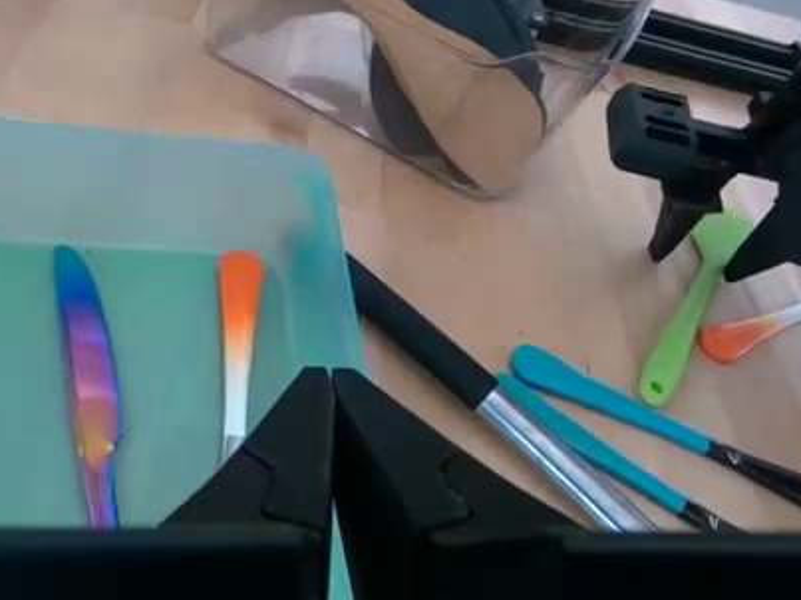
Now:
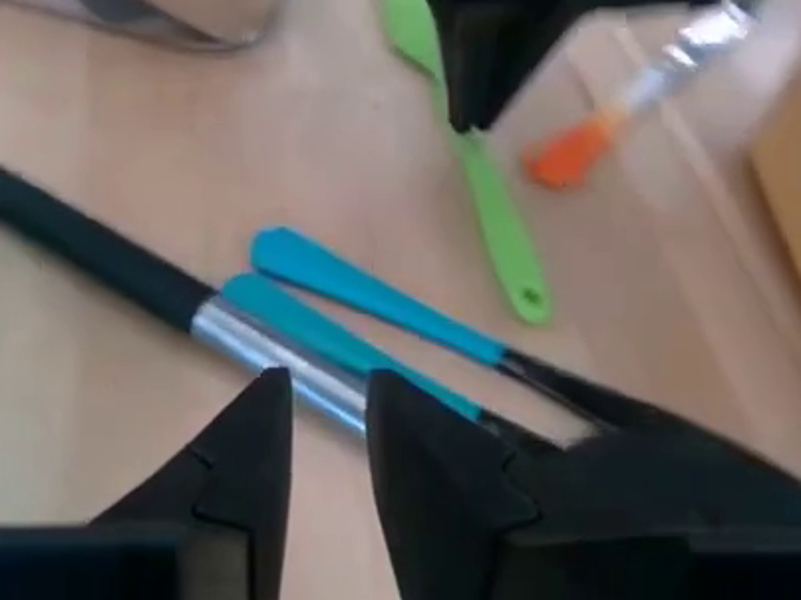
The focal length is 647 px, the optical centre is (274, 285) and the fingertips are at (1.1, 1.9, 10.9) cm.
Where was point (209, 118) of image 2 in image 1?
[471, 246]
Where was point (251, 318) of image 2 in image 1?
[524, 410]
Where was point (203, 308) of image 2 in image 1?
[490, 395]
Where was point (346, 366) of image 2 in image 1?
[586, 457]
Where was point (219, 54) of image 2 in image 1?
[475, 198]
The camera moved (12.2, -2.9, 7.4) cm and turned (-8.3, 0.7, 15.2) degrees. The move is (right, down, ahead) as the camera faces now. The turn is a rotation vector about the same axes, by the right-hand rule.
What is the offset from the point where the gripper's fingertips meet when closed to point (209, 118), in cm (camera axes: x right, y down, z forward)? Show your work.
In image 1: (471, 246)
Lens distortion: small
Without the rotation = (471, 246) rotated by (8.3, -0.7, -15.2) degrees = (437, 101)
Parallax in x = 437 − 209 = 228 px
Pixels from centre = 437 − 274 = 163 px
Depth = (focal length × move right − pixels from centre × move ahead) / parallax = (647 × 12.2 − 163 × 7.4) / 228 = (7893.4 − 1206.2) / 228 = 6687.2 / 228 = 29.3 cm
Right of the camera = (x − centre x) × depth / focal length = (209 − 274) × 29.3 / 647 = -2.9 cm
Down from the camera = (y − centre y) × depth / focal length = (118 − 285) × 29.3 / 647 = -7.6 cm
From the fingertips = (right, down, depth) − fingertips = (-2.9, -7.6, 29.3) − (1.1, 1.9, 10.9) = (-4.0, -9.5, 18.4) cm
Would the fingertips close on that exact spot? no
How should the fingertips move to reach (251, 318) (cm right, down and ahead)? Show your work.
In image 1: (524, 410)
Lens distortion: small
Without the rotation = (524, 410) rotated by (8.3, -0.7, -15.2) degrees = (524, 248)
Parallax in x = 524 − 251 = 273 px
Pixels from centre = 524 − 274 = 250 px
Depth = (focal length × move right − pixels from centre × move ahead) / parallax = (647 × 12.2 − 250 × 7.4) / 273 = (7893.4 − 1850) / 273 = 6043.4 / 273 = 22.1 cm
Right of the camera = (x − centre x) × depth / focal length = (251 − 274) × 22.1 / 647 = -0.8 cm
Down from the camera = (y − centre y) × depth / focal length = (318 − 285) × 22.1 / 647 = 1.1 cm
From the fingertips = (right, down, depth) − fingertips = (-0.8, 1.1, 22.1) − (1.1, 1.9, 10.9) = (-1.9, -0.8, 11.2) cm
Would the fingertips close on that exact spot? no
